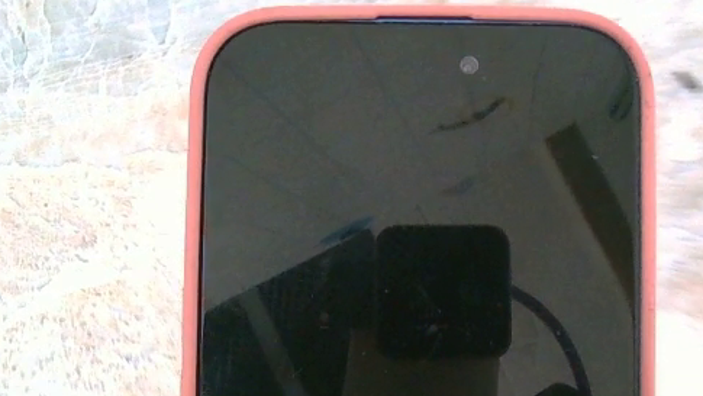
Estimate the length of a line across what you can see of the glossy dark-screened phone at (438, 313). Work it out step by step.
Real size ≈ 7.2 cm
Edge pixels: (185, 311), (650, 315)
Size in pixels = √((650 − 185)² + (315 − 311)²) = 465 px
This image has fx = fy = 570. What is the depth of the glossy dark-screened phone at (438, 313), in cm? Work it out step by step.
Depth = focal length × real size / size in pixels = 570 × 7.2 / 465 = 8.8 cm
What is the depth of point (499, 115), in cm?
8.8
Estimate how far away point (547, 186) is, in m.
0.088
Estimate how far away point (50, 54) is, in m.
0.153
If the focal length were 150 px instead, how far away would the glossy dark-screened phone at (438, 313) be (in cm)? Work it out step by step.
Depth = focal length × real size / size in pixels = 150 × 7.2 / 465 = 2.3 cm
